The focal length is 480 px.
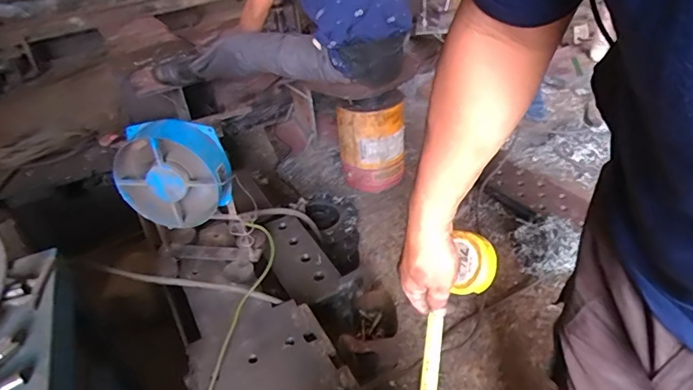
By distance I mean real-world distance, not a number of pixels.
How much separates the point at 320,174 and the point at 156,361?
99.5 cm

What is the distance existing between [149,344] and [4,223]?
33.44 inches

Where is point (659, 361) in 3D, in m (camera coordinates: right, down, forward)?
(0.305, 0.162, 0.466)

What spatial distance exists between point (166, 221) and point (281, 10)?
1273 millimetres

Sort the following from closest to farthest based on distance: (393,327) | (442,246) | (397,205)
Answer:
1. (442,246)
2. (393,327)
3. (397,205)

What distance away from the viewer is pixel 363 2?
58.82 inches

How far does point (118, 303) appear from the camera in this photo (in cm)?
132.3

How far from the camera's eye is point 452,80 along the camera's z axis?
453 millimetres

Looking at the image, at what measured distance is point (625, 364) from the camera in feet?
1.780

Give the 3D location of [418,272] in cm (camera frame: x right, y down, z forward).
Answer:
(8.1, 8.8, 54.0)

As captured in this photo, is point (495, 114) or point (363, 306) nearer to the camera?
point (495, 114)

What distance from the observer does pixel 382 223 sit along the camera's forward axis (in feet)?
5.768

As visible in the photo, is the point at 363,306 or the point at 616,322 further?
the point at 363,306

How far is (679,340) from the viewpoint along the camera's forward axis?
461mm

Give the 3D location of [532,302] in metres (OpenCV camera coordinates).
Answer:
(0.555, 0.322, 1.427)

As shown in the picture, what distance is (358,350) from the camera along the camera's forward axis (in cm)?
101.8

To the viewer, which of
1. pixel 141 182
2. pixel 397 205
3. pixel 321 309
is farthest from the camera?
pixel 397 205

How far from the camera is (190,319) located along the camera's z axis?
945 mm

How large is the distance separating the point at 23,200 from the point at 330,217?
37.84 inches

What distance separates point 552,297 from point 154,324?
1169 mm

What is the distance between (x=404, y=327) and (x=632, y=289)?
0.965 m

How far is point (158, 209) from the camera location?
3.112 feet
